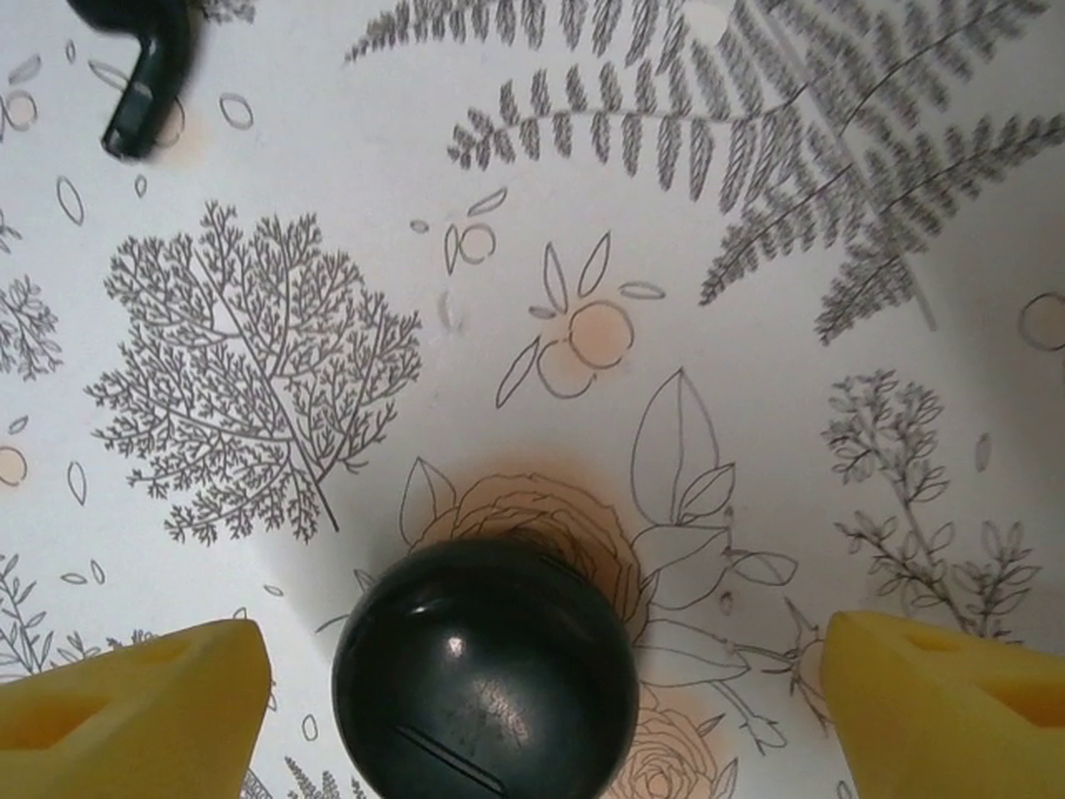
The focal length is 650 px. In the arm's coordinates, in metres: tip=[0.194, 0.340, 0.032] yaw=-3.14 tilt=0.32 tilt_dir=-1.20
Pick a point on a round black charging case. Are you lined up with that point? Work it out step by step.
Round black charging case: pixel (483, 674)
Going straight down, the gripper lands at: (547, 636)
Offset right in the picture: about -0.009 m
Offset up in the picture: about -0.006 m
Picture right, in the arm's axes = (cos(yaw), sin(yaw)) = (cos(-3.14), sin(-3.14)) = (-1.000, -0.002)
Picture up, in the arm's axes = (-sin(yaw), cos(yaw)) = (0.002, -1.000)
Move = offset right * picture right + offset up * picture up = -0.009 * (-1.000, -0.002) + (-0.006) * (0.002, -1.000) = (0.009, 0.006) m
New position = tip + move = (0.194, 0.340) + (0.009, 0.006) = (0.203, 0.346) m
Distance to move = sqrt(0.009^2 + 0.006^2) = 0.011 m
Lined up (within 0.02 m)? 0.011 < 0.02, so yes
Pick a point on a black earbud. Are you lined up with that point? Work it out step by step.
Black earbud: pixel (142, 67)
Going straight down, the gripper lands at: (547, 636)
Offset right in the picture: about -0.065 m
Offset up in the picture: about 0.087 m
Picture right, in the arm's axes = (cos(yaw), sin(yaw)) = (cos(-3.14), sin(-3.14)) = (-1.000, -0.002)
Picture up, in the arm's axes = (-sin(yaw), cos(yaw)) = (0.002, -1.000)
Move = offset right * picture right + offset up * picture up = -0.065 * (-1.000, -0.002) + 0.087 * (0.002, -1.000) = (0.065, -0.087) m
New position = tip + move = (0.194, 0.340) + (0.065, -0.087) = (0.259, 0.253) m
Distance to move = sqrt(0.065^2 + (-0.087)^2) = 0.109 m
Lined up (within 0.02 m)? 0.109 >= 0.02, so no
